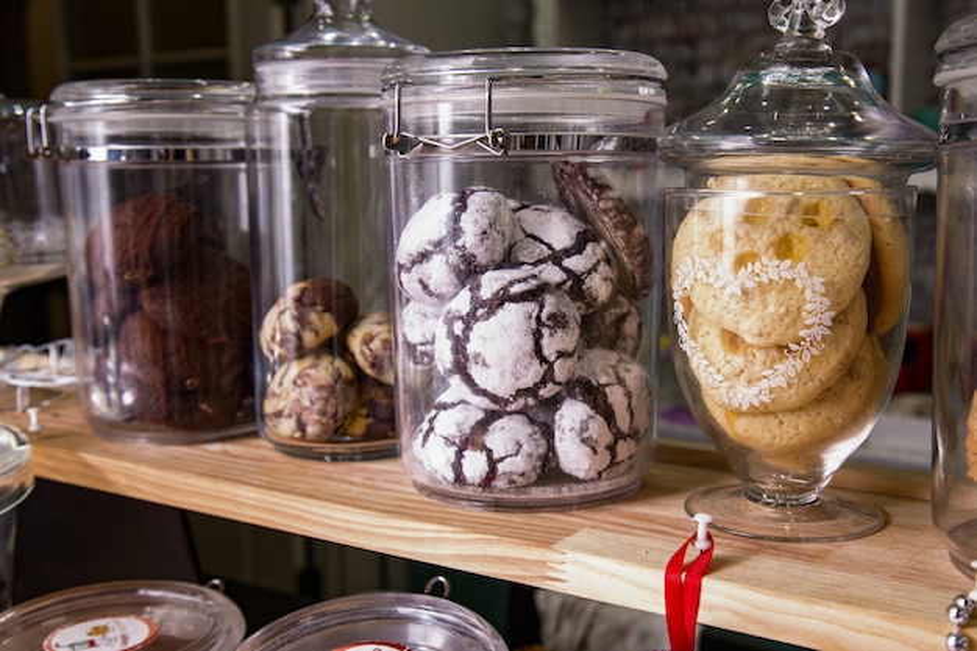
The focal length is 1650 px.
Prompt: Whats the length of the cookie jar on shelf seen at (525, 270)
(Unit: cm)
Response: About 21.9cm.

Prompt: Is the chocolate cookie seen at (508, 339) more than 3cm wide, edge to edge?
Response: Yes.

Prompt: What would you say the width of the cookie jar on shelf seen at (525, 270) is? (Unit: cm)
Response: About 12.6cm.

